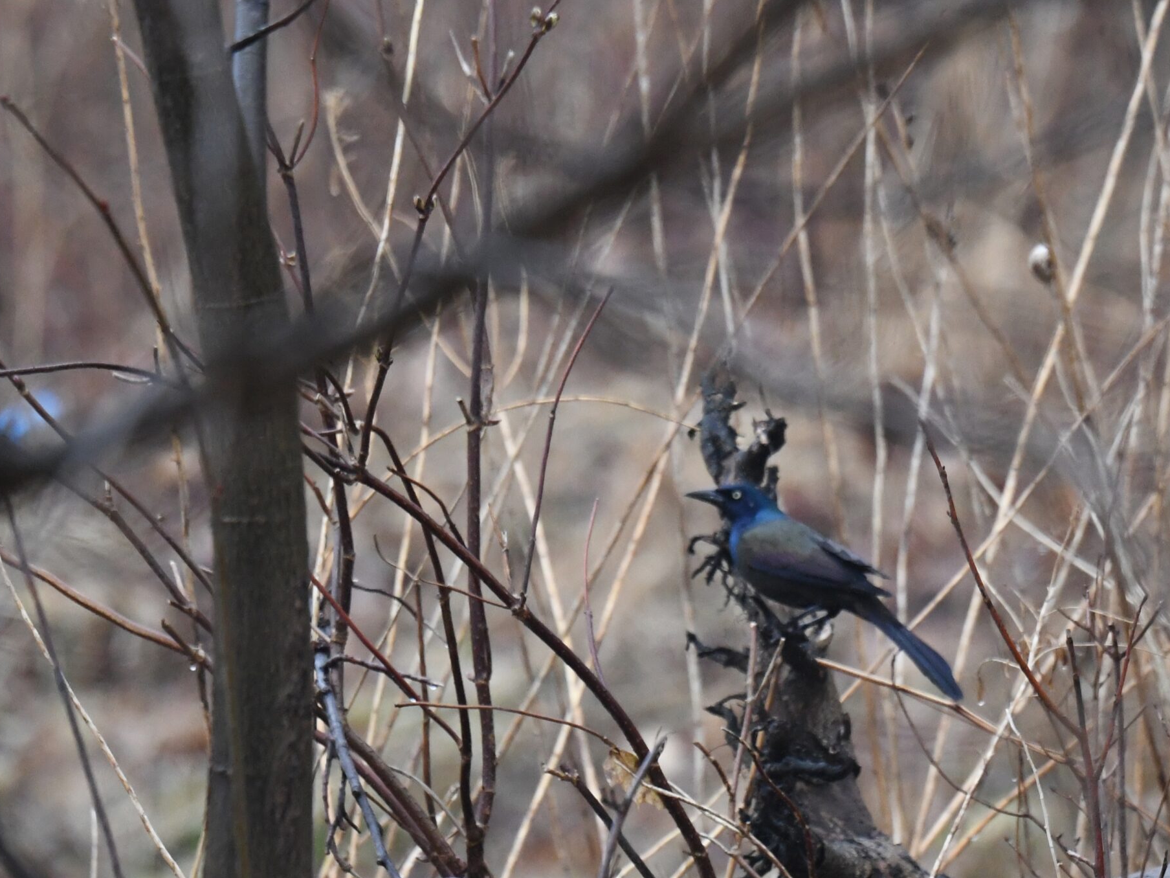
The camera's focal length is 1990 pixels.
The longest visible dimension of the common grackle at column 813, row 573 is 29.0 centimetres.
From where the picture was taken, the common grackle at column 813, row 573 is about 171.3 centimetres away.
